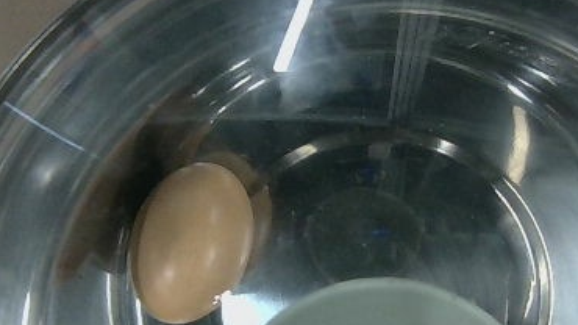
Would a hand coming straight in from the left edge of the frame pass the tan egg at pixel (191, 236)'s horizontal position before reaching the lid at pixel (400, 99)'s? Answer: yes
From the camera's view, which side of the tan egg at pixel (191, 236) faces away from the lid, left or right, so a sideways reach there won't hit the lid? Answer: left
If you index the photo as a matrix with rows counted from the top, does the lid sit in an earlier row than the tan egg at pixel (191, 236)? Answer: yes
